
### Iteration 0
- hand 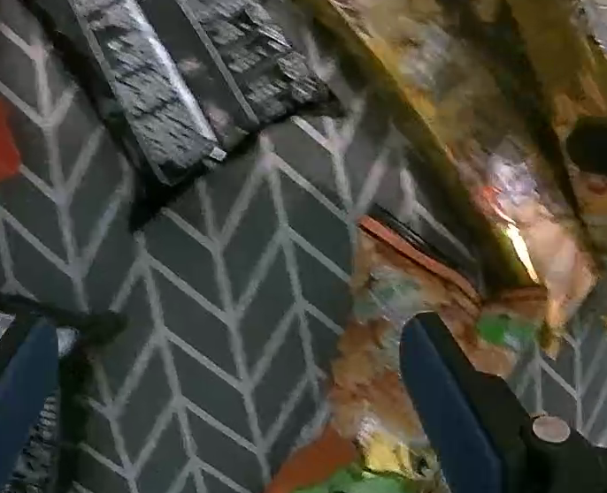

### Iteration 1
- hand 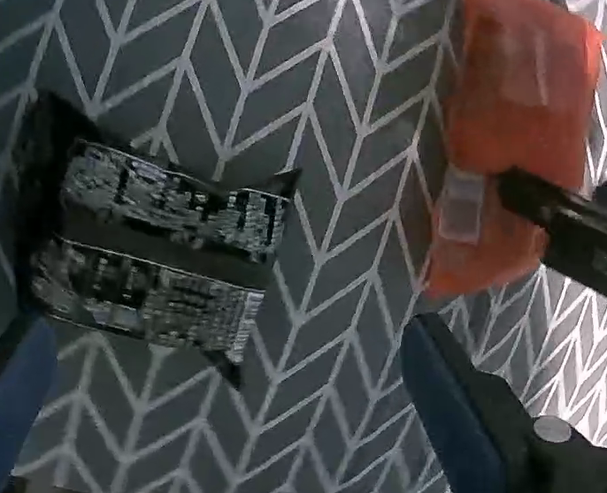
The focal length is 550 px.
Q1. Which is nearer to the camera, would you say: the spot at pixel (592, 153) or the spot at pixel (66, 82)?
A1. The spot at pixel (66, 82) sits closer.

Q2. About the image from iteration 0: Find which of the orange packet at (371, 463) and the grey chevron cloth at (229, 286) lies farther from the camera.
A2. The grey chevron cloth is the farther one.

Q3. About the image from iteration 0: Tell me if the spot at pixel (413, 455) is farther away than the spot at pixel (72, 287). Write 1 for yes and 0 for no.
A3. 0

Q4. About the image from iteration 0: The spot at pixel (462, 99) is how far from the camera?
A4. I'd estimate 20 cm.

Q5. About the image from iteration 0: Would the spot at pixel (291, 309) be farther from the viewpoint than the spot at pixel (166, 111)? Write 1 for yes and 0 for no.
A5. 1

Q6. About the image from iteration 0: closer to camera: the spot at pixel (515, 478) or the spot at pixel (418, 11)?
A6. The spot at pixel (515, 478) is closer to the camera.

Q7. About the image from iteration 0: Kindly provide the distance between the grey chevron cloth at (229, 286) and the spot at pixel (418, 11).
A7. 13 cm

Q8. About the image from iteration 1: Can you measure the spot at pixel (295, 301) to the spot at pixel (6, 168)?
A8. Close to 12 cm.

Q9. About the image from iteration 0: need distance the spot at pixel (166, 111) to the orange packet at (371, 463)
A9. Roughly 14 cm in a straight line.

